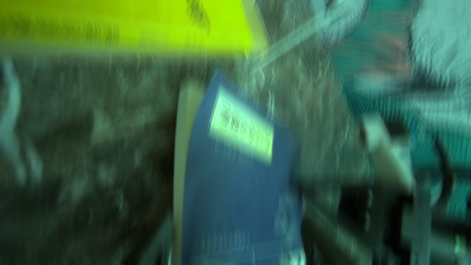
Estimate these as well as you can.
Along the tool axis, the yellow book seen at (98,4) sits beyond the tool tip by 4.1 centimetres.
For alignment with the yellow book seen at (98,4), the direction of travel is left.
